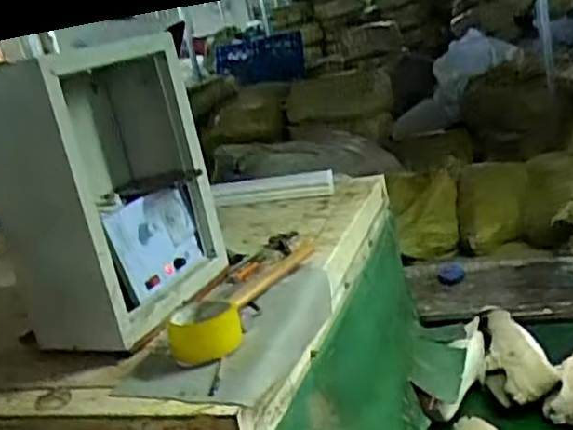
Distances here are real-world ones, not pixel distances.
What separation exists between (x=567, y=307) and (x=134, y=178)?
93.2cm

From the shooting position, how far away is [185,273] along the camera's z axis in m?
1.09

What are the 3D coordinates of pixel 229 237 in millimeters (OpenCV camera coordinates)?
(-108, 43, 1296)

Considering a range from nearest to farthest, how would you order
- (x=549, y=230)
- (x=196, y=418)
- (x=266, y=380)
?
(x=196, y=418)
(x=266, y=380)
(x=549, y=230)

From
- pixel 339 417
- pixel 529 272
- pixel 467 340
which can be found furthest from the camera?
pixel 529 272

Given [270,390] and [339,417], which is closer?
[270,390]

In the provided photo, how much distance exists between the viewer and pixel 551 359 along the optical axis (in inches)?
50.07

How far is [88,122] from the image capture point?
1.09 m

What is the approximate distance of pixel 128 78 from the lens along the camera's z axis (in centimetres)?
109.3

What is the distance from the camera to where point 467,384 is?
128.0 cm

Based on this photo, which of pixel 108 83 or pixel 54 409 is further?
pixel 108 83

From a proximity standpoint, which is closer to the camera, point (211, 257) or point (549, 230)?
point (211, 257)

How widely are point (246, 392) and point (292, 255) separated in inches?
14.66

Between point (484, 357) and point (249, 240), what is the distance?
50.5 cm

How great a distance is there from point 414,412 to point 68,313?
60.2 centimetres

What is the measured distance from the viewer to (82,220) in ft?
2.99

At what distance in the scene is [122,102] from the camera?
109.2 centimetres

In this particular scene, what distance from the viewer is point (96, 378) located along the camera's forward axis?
2.982ft

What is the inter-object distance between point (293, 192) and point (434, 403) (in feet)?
1.66

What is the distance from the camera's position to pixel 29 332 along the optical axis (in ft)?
3.35

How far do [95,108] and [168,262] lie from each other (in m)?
0.27

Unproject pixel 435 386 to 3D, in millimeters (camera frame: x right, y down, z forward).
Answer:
(271, 312, 1253)

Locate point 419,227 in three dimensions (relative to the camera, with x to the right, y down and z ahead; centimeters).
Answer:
(48.8, 4.6, 252.0)
